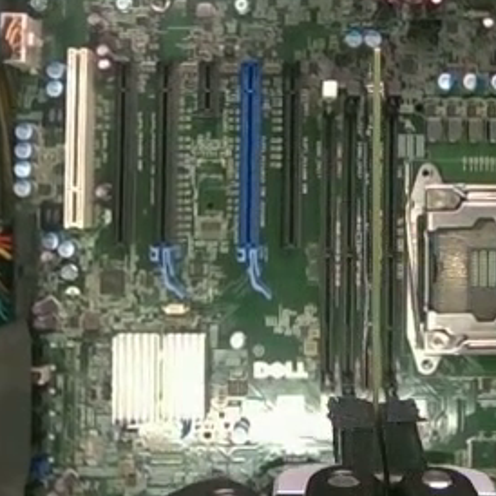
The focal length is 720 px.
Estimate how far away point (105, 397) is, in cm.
34.7
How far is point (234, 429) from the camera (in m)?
0.347
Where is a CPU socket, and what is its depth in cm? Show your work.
Position in the image: (484, 257)
Opposite edges: (486, 185), (486, 353)
Size in the image = 353 − 185 = 168 px
Physical size ≈ 8.3 cm
Depth = focal length × physical size ÷ size in the image = 720 × 8.3 ÷ 168 = 35.6 cm
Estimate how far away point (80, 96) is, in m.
0.339
